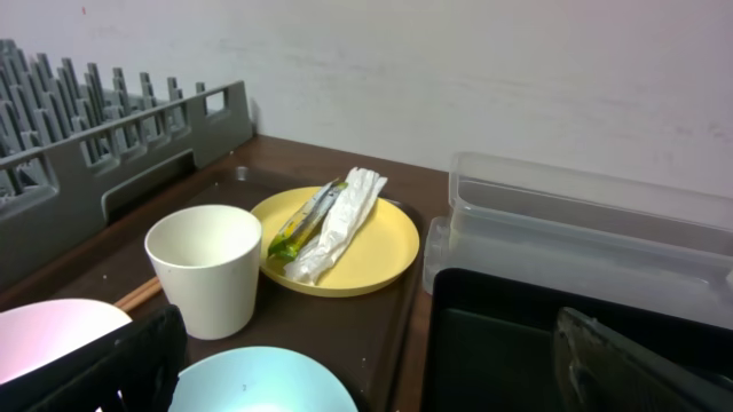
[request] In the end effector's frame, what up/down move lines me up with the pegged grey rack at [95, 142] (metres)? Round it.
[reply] down 0.03 metres
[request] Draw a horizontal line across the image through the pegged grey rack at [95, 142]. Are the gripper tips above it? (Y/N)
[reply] N
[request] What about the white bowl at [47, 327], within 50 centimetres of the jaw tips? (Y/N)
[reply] Y
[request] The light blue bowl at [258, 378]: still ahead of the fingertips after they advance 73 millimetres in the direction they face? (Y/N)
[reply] Y
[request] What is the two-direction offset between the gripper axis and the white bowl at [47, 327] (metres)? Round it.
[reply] left 0.20 metres and down 0.10 metres
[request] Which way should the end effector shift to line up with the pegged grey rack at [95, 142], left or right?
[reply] left
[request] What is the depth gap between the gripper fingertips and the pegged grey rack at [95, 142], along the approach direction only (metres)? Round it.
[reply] approx. 0.29 metres
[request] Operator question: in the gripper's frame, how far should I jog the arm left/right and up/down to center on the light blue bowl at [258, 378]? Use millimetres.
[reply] left 67 millimetres and down 126 millimetres
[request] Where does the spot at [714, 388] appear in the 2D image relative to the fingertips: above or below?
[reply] below
